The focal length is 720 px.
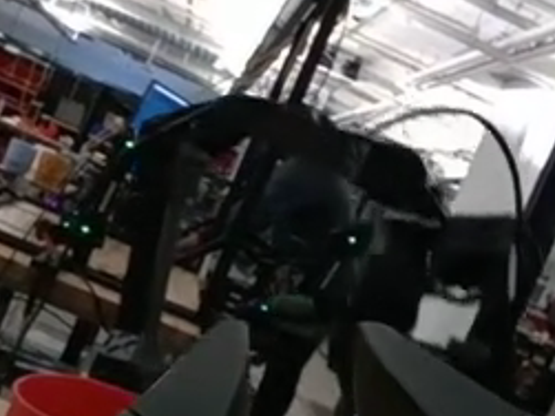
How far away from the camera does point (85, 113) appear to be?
5549 mm

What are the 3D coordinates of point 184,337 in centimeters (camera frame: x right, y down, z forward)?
(-23.8, 33.0, 180.7)

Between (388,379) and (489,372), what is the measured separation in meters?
0.543

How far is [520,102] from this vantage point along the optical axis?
497.0cm

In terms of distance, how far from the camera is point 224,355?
91mm

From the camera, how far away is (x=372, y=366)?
0.096 meters

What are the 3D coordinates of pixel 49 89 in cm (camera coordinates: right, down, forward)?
(-177.4, -91.5, 552.1)

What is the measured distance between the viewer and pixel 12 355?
2.864 m

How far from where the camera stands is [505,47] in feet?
15.754

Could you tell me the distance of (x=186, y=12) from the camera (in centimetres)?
561.2

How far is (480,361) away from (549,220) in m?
0.229

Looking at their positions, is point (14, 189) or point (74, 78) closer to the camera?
point (14, 189)

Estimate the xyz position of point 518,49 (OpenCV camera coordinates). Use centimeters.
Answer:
(155.7, -102.1, 474.6)

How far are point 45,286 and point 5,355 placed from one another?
1206 millimetres

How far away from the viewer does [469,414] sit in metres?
0.075

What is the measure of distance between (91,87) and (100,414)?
5.452 meters

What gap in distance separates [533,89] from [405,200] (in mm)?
4586

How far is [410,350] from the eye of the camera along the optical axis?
3.68 inches

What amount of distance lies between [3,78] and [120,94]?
901mm
